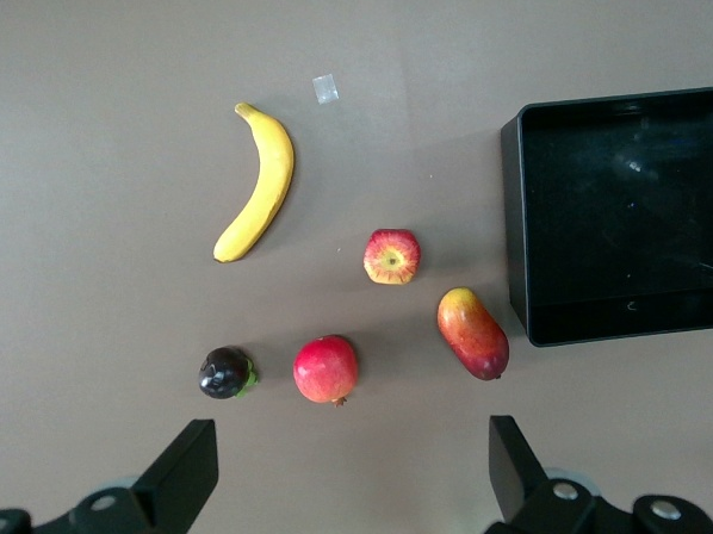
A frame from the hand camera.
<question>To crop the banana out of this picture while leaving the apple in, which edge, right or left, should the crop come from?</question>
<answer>left</answer>
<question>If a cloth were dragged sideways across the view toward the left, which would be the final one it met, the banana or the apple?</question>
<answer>the banana</answer>
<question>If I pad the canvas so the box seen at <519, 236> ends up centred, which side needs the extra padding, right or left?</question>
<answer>right</answer>
